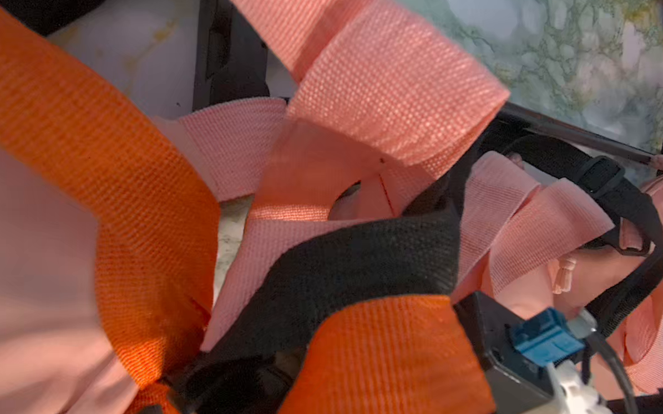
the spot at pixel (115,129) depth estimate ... 79 millimetres
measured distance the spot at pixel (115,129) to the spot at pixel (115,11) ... 99 millimetres
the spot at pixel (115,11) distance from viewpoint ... 148 millimetres
